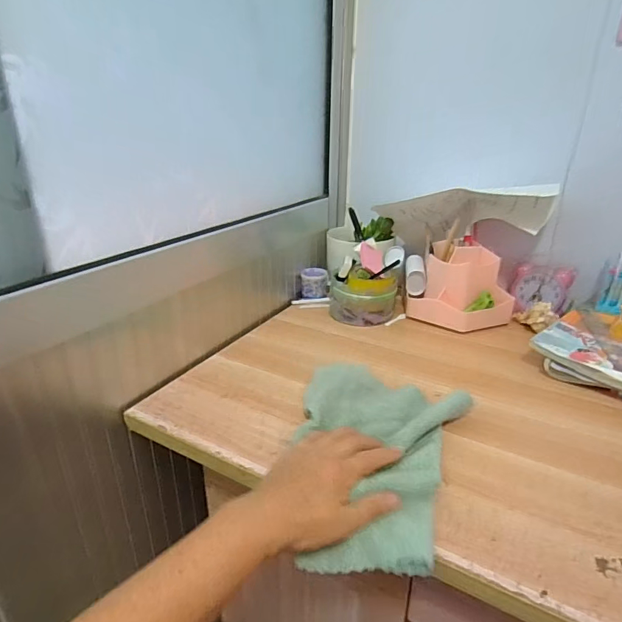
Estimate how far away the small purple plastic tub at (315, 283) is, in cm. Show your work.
Edges: (314, 267), (314, 299)
True size ≈ 6.3 cm
Size in the image = 299 - 267 = 32 px
Focal length ≈ 440 px
Depth = focal length * true size / size in the image = 440 * 6.3 / 32 = 86.6 cm
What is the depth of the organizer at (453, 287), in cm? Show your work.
Edges: (405, 299), (514, 299)
True size ≈ 18.3 cm
Size in the image = 514 - 405 = 109 px
Depth = focal length * true size / size in the image = 440 * 18.3 / 109 = 73.9 cm
